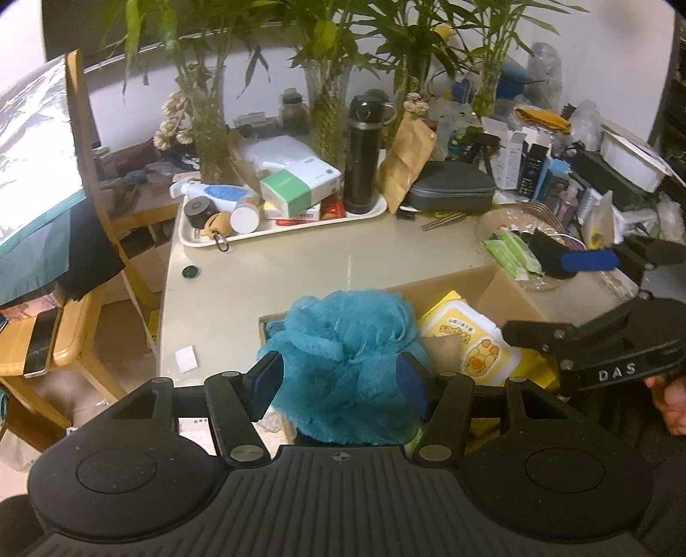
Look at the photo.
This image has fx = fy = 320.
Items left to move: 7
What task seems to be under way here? Packing or unpacking a cardboard box
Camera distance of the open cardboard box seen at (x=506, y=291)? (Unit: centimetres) 31.5 centimeters
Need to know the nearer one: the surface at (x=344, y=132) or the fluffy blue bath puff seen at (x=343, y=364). the fluffy blue bath puff seen at (x=343, y=364)
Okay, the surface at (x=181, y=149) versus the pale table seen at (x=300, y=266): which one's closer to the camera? the pale table seen at (x=300, y=266)
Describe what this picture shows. A black gripper is over an open cardboard box holding a fluffy blue item and a yellow and white packet, on a pale table with a tray of clutter and tall plants in glass vases behind it.
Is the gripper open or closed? The gripper is open.
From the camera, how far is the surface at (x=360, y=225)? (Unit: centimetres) 63.0 centimeters
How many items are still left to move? 7 items
